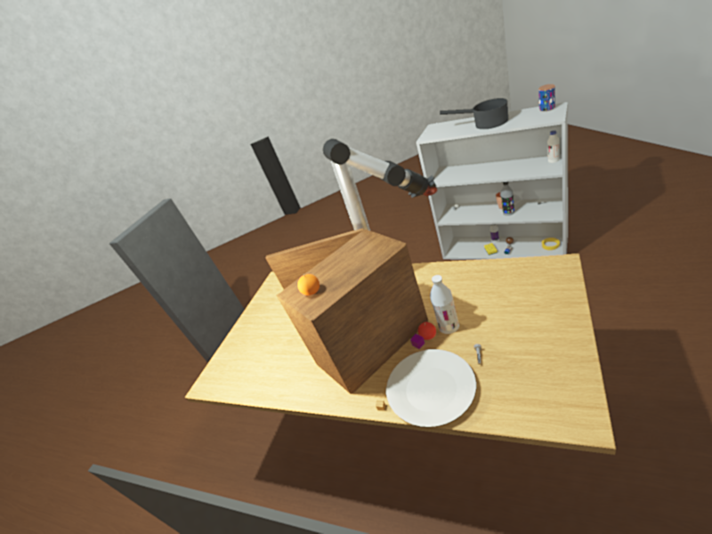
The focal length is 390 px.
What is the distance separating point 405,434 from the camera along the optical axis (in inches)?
68.57

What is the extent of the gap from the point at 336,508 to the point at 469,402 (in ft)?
2.93

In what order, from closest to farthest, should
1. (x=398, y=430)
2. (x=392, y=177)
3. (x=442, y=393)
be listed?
(x=442, y=393) < (x=392, y=177) < (x=398, y=430)

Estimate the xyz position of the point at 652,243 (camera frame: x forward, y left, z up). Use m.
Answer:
(2.164, -1.644, 0.131)

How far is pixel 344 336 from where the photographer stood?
1136 mm

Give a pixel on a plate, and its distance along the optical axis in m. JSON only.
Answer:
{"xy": [431, 387], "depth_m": 1.158}

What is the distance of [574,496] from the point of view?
1369 mm

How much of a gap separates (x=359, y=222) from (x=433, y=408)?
0.68 metres

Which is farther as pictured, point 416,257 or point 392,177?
point 416,257

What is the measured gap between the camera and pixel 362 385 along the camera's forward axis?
124.6cm

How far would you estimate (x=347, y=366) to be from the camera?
118.0cm

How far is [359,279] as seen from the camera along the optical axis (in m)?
1.12

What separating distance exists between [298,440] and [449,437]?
0.72 metres

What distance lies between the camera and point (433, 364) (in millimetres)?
1216

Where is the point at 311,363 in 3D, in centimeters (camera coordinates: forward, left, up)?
(139.2, 16.0, -34.4)

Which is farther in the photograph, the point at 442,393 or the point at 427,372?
the point at 427,372

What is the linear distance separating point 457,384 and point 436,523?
670 mm

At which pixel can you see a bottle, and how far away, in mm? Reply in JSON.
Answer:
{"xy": [443, 306], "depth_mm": 1229}

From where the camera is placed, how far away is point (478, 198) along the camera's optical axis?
2.49 m
